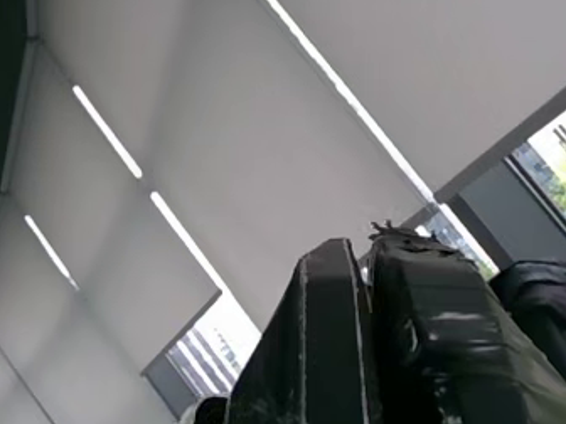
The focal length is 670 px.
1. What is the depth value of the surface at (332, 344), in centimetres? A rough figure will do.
7 cm
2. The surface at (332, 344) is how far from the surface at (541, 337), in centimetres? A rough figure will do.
100 cm
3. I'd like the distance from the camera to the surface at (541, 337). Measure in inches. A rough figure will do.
38 in
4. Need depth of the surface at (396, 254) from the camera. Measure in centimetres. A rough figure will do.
8 cm
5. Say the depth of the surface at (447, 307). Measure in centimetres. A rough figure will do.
7 cm
